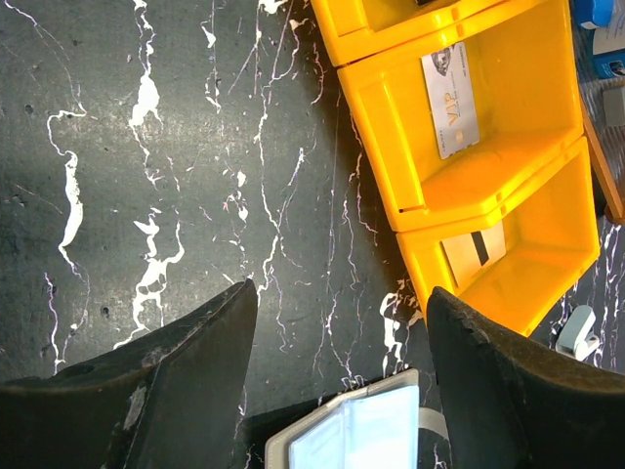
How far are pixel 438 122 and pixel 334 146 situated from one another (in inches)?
4.13

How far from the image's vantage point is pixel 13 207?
21.5 centimetres

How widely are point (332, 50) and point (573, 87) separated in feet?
0.663

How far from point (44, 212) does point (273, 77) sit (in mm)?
151

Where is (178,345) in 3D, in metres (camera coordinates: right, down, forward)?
(-0.028, 0.023, 0.089)

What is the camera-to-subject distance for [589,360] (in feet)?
1.829

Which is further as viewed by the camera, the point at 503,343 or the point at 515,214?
the point at 515,214

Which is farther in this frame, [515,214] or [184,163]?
[515,214]

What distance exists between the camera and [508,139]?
361mm

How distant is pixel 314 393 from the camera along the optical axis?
32.4 cm

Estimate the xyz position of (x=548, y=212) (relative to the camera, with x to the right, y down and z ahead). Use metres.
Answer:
(0.226, -0.021, 0.387)

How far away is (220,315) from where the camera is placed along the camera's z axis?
11.0cm

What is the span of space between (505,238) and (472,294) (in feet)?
0.275

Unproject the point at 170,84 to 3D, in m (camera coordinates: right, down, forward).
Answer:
(-0.079, -0.084, 0.243)

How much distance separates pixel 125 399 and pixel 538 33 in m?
0.370

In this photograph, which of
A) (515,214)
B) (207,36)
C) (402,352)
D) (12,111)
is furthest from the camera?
(515,214)

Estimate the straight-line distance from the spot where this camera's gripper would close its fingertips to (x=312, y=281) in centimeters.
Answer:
16.2

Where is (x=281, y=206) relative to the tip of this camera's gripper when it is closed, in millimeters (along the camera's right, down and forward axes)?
(-29, -38, 139)

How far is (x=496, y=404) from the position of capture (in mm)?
77

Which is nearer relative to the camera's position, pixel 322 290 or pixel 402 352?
pixel 322 290

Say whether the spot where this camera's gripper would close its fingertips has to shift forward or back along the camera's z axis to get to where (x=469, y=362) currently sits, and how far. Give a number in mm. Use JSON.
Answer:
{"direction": "back", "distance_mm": 55}

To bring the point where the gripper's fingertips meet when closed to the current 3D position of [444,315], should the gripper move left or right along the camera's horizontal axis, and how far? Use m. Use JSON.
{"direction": "right", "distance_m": 0.028}

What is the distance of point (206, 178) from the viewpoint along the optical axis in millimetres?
261

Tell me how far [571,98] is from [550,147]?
0.153ft

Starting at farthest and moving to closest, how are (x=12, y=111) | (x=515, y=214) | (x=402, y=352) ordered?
1. (x=515, y=214)
2. (x=402, y=352)
3. (x=12, y=111)

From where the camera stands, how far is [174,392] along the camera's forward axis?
81mm

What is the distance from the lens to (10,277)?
0.218m
